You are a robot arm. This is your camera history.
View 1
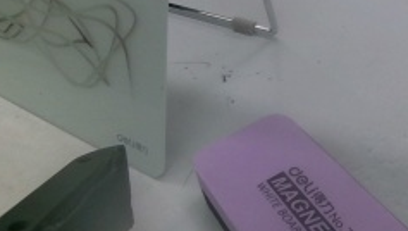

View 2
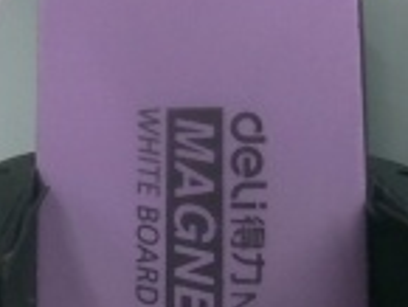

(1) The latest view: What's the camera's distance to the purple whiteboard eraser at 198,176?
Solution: It's roughly 8.0cm from the lens.
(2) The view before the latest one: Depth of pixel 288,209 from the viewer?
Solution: Roughly 13.5cm from the viewpoint.
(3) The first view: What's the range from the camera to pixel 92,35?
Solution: That's 19.2cm.
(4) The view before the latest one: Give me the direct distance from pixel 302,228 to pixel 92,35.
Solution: They're about 13.4cm apart.
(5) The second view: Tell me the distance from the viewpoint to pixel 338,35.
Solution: About 8.2cm from the camera.
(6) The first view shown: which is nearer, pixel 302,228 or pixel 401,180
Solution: Pixel 302,228 sits closer.
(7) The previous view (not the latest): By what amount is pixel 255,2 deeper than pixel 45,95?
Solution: by 8.4cm
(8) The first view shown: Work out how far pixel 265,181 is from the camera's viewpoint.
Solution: 14.6cm.
